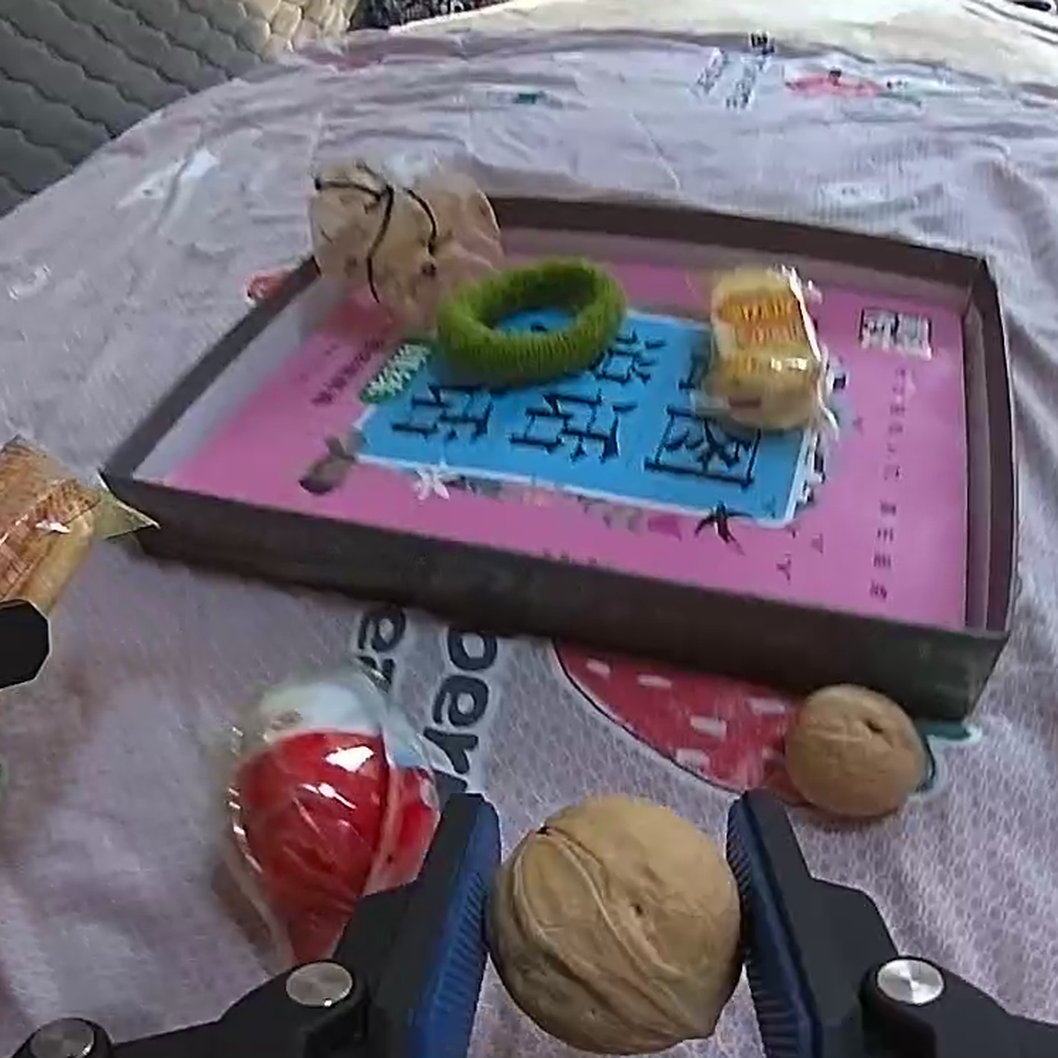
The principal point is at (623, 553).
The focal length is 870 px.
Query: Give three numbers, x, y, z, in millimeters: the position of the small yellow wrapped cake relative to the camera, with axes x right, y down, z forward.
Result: (55, -91, 304)
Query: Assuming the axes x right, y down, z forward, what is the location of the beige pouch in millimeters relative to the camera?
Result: (-93, -154, 344)
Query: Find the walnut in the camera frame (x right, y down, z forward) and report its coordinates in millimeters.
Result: (-1, 39, 98)
